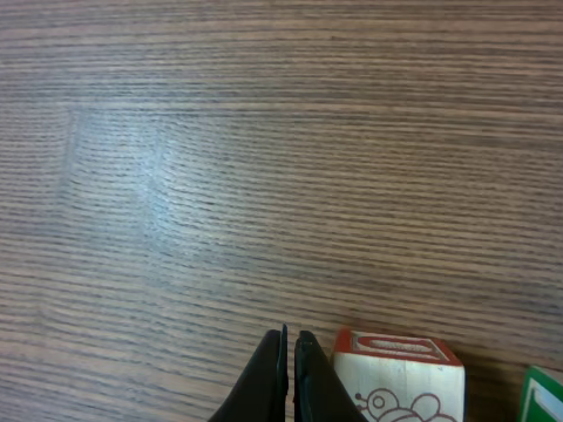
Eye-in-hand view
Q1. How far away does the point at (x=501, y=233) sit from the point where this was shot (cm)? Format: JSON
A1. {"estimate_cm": 11.1}

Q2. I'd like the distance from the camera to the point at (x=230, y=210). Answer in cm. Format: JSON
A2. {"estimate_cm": 12.8}

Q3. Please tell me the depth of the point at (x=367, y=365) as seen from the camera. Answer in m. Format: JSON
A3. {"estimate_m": 0.095}

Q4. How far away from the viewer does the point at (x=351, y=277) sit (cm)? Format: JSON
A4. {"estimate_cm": 11.8}

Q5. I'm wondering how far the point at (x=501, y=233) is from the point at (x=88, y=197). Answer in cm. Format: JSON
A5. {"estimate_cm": 13.9}

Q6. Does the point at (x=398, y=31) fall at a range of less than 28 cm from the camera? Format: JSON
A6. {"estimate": true}

